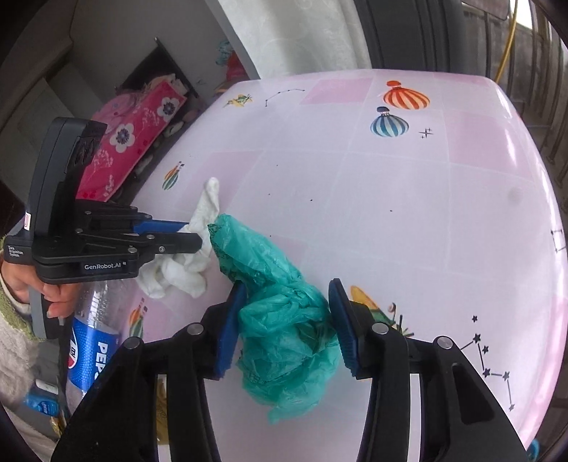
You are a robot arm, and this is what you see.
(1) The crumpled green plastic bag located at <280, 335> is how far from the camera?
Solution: 9.3 centimetres.
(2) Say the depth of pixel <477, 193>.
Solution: 11.5 centimetres.
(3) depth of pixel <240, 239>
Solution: 11.3 centimetres.
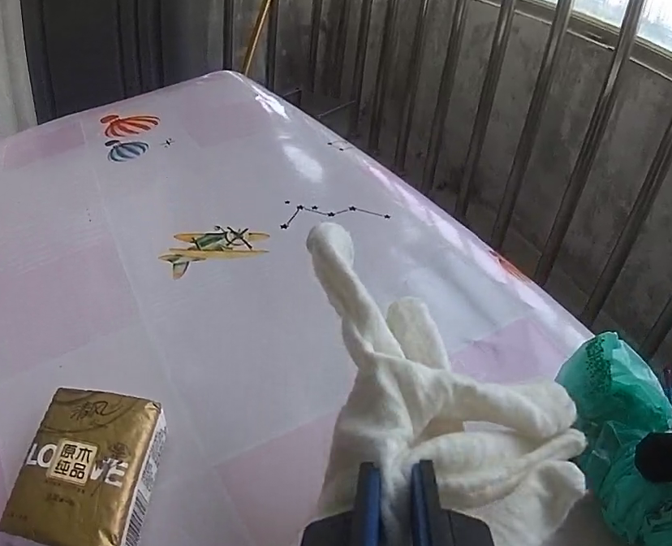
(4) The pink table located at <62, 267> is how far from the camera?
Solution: 30.1 centimetres.
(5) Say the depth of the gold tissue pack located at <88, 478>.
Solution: 16.1 centimetres.
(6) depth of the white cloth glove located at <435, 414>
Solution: 13.1 centimetres.
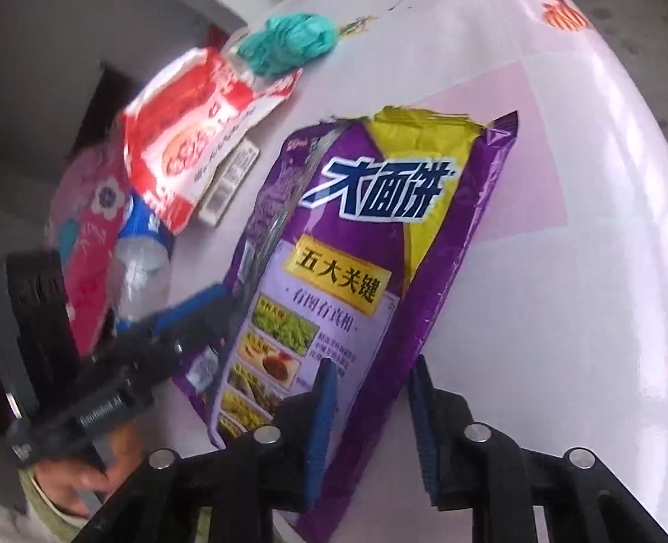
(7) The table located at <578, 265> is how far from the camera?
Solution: 10.1 centimetres.
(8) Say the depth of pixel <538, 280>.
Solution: 10.9 centimetres.
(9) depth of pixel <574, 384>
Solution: 8.9 centimetres.
